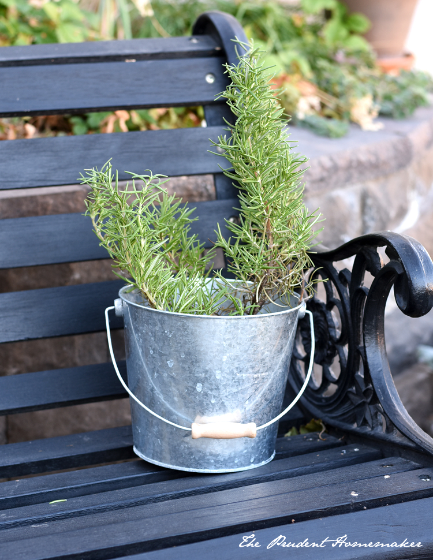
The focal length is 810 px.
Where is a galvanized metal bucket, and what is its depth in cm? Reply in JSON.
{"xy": [204, 381], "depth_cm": 101.2}
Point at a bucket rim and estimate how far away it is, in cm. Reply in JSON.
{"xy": [209, 317], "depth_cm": 98.1}
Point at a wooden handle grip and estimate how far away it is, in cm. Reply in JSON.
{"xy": [223, 430], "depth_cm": 101.1}
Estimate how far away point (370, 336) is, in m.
1.119
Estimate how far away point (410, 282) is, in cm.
96.3
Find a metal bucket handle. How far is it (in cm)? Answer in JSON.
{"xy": [216, 426], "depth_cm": 101.3}
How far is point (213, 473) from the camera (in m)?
1.060
